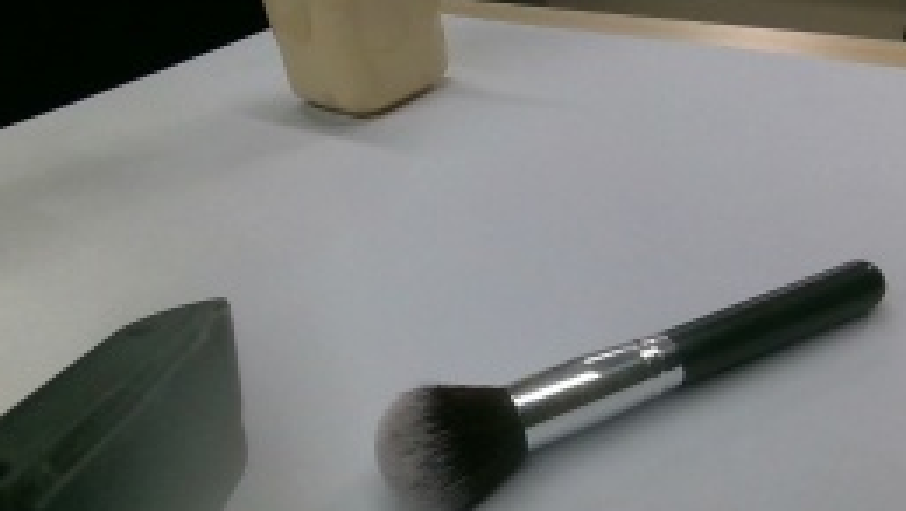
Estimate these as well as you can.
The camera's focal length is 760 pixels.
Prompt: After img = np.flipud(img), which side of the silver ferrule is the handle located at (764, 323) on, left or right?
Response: right

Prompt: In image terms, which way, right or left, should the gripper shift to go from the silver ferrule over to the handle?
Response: right

